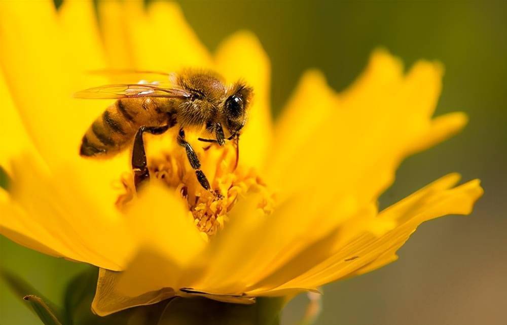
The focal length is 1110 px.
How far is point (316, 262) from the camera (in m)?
0.071
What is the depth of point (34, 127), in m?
0.082
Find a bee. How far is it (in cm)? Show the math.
Location: (164, 116)
Opposite edges: (86, 131), (250, 100)
Span in the image = sqrt((250 - 86)**2 + (131 - 100)**2) = 167 px
Actual span ~ 1.2 cm
Distance from the camera = focal length * actual span / span in the image = 1110 * 1.2 / 167 = 8.0 cm
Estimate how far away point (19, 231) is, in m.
0.066
